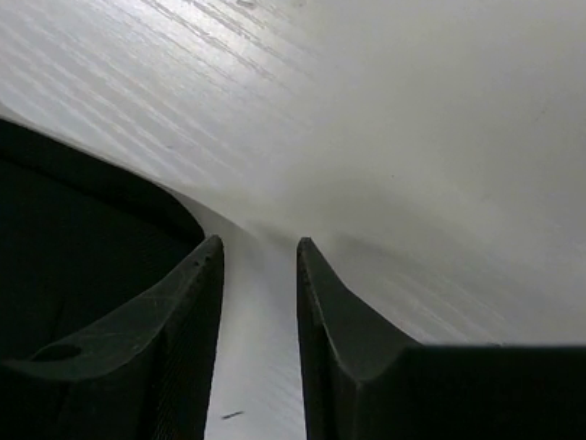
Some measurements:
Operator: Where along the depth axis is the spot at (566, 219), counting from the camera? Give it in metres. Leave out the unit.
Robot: 0.157
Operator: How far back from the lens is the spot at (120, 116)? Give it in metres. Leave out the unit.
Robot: 0.163
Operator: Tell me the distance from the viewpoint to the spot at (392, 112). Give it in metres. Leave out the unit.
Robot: 0.155
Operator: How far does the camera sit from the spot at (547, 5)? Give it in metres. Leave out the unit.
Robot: 0.144
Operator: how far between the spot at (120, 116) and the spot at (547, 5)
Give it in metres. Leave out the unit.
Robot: 0.121
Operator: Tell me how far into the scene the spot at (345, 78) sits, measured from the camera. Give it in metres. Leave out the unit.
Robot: 0.154
